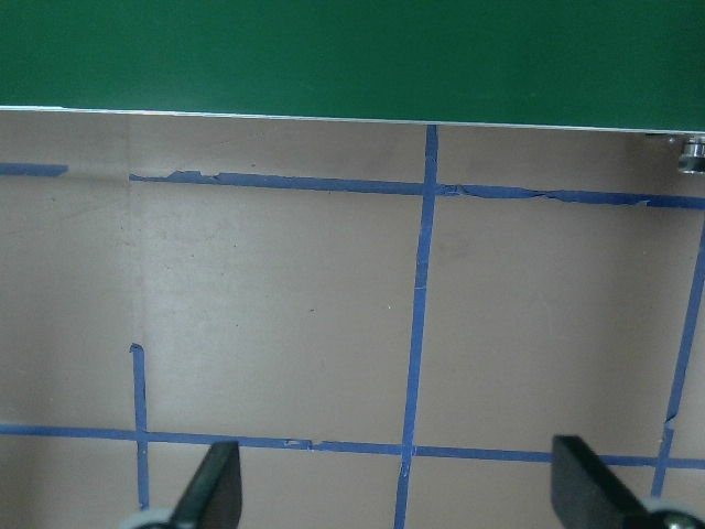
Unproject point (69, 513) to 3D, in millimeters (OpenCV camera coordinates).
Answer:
(-275, 240, 492)

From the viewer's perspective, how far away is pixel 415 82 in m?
0.341

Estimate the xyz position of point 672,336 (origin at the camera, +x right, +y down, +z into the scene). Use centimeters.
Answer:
(28.0, 6.4, 45.0)

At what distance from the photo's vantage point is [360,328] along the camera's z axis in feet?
1.480

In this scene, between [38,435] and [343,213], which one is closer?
[343,213]

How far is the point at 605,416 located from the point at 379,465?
0.212 metres

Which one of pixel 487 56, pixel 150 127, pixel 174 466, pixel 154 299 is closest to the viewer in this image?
pixel 487 56

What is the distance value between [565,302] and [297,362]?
240 mm

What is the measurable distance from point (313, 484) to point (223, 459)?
0.383m

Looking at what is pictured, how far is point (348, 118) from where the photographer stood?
34.5cm

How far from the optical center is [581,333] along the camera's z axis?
1.477 ft

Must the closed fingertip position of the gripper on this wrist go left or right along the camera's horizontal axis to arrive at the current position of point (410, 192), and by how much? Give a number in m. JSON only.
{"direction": "right", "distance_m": 0.034}

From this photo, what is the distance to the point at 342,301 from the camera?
44.6 cm

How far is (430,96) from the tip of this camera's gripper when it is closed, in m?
0.252

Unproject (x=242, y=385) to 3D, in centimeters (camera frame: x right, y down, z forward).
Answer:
(-10.1, 10.9, 46.3)

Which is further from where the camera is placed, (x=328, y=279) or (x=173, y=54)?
(x=328, y=279)

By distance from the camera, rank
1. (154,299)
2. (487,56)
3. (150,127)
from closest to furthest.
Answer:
(487,56), (150,127), (154,299)

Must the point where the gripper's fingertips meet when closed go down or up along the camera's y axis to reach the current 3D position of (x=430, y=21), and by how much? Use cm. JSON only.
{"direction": "up", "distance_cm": 21.7}

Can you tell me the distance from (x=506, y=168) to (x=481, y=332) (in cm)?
14.3

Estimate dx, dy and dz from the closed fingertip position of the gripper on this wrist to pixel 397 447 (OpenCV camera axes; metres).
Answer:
(0.027, 0.112, 0.314)

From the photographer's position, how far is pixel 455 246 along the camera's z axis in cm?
43.5

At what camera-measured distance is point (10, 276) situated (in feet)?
1.453

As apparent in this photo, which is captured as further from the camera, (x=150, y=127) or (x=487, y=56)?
(x=150, y=127)

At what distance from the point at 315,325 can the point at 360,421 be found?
0.329 feet

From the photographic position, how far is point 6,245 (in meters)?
0.437

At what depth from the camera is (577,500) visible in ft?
0.419

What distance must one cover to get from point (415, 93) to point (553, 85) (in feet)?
0.300
